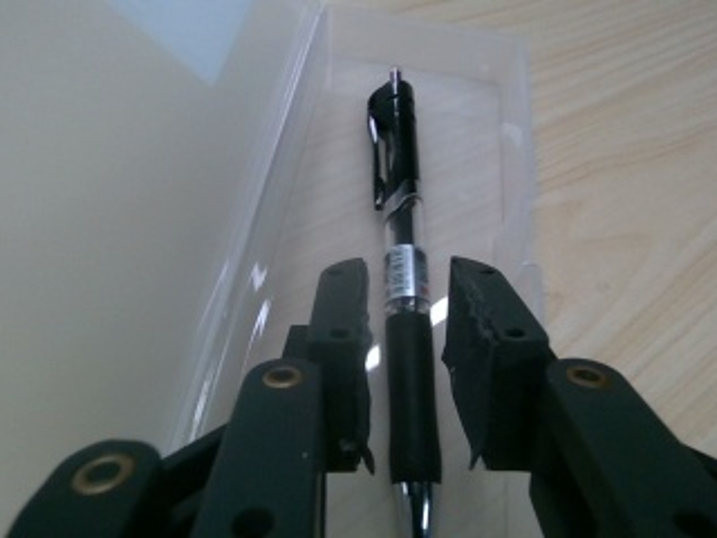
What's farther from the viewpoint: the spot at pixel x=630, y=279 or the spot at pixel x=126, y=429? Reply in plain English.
It would be the spot at pixel x=630, y=279.
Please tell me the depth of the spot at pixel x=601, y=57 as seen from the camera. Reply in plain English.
Depth: 8.0 inches.
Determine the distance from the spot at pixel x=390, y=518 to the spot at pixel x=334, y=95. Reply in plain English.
5.4 inches or so.
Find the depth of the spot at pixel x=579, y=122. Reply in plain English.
Approximately 7.1 inches.
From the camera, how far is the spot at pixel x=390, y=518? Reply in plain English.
That's 4.2 inches.
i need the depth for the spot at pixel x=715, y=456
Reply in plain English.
Looks like 4.8 inches.
